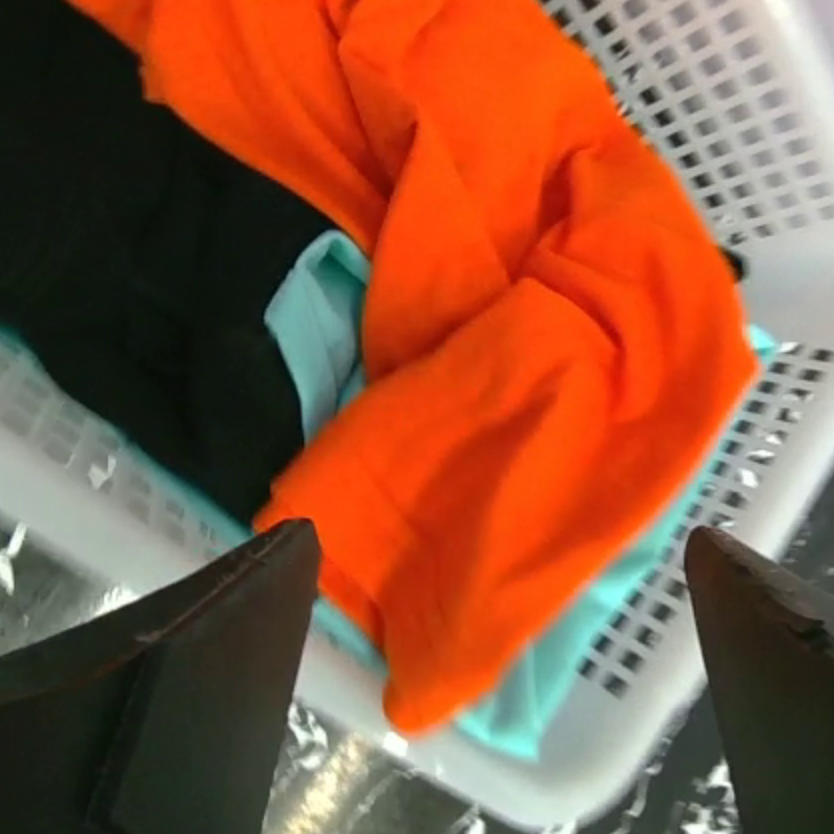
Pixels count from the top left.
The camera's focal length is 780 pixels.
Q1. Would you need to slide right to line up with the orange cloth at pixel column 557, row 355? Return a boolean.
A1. true

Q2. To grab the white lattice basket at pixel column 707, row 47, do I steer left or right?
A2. The white lattice basket at pixel column 707, row 47? right.

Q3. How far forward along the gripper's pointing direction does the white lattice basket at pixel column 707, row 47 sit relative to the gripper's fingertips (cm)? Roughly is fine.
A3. The white lattice basket at pixel column 707, row 47 is 20 cm ahead.

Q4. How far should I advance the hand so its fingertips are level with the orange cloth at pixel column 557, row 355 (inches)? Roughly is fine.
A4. 3 in ahead.

